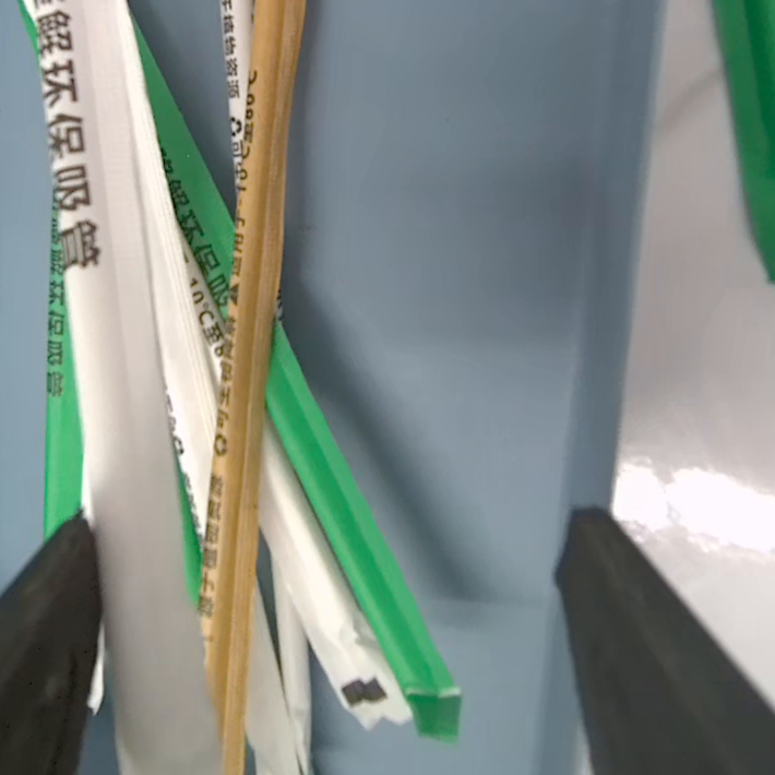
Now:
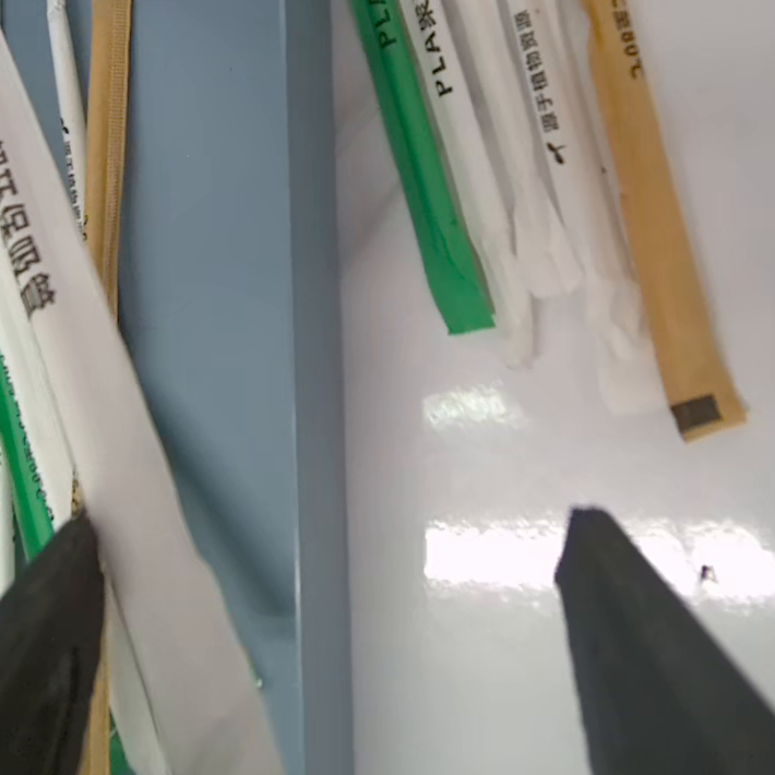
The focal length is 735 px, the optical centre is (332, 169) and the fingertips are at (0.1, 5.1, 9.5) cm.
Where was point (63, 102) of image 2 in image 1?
out of view
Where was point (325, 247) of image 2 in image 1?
[618, 144]
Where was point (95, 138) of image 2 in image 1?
out of view
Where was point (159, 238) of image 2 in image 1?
[339, 116]
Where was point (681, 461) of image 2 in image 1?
out of view
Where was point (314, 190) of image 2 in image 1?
[627, 61]
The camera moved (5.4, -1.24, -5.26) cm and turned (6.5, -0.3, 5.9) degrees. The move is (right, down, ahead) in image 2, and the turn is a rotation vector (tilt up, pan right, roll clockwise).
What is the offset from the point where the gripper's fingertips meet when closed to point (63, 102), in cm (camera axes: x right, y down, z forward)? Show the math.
Same point in image 1: out of view, so can't triangulate
Depth ≈ 22.4 cm
Right of the camera = (x - centre x) · depth / focal length = (63 - 332) · 22.4 / 735 = -8.2 cm
Down from the camera = (y - centre y) · depth / focal length = (102 - 169) · 22.4 / 735 = -2.0 cm
From the fingertips = (right, down, depth) - fingertips = (-8.2, -2.0, 22.4) - (0.1, 5.1, 9.5) = (-8.3, -7.1, 12.9) cm
If I closed now, would that point be between the fingertips? no
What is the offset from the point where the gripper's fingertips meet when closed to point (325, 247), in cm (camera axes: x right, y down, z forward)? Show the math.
Same point in image 1: (618, 144)
Lens distortion: small
Without the rotation = (618, 144) rotated by (-6.5, 0.3, -5.9) degrees = (623, 198)
Shift in x = 623 - 325 = 298 px
Pixels from centre = 623 - 332 = 291 px
Depth = (focal length · move right - pixels from centre · move ahead) / shift = (735 · 5.4 - 291 · (-5.26)) / 298 = (3969 - (-1530.66)) / 298 = 5499.66 / 298 = 18.5 cm
Right of the camera ≈ -0.2 cm
Down from the camera ≈ 1.8 cm
From the fingertips = (right, down, depth) - fingertips = (-0.2, 1.8, 18.5) - (0.1, 5.1, 9.5) = (-0.3, -3.3, 9.0) cm
If I closed now, would that point be between the fingertips? no
